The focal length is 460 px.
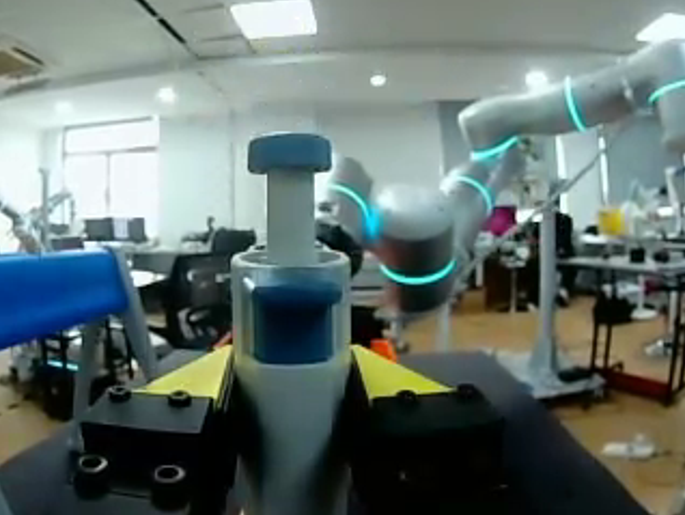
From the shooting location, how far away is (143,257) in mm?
5297

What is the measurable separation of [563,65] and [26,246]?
16.883ft

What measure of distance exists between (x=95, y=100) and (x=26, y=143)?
5.157 feet

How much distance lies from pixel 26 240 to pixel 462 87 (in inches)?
184.72

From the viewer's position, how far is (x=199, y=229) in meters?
5.544

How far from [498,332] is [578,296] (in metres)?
1.924

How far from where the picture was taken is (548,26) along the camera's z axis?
135.41 inches

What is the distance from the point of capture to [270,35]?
3.450 metres

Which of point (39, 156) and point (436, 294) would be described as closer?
point (436, 294)

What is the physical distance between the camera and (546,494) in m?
0.412

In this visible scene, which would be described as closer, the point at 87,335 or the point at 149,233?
the point at 87,335

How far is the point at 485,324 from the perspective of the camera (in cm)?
433.1

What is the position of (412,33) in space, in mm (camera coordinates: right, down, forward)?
(661, -1938, 3658)

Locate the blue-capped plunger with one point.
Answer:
(289, 160)

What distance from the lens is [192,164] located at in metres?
5.508

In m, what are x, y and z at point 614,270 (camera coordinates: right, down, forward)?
(1.554, 0.135, 2.289)

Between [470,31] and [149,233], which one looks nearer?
[470,31]

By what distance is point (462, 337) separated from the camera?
13.006 ft
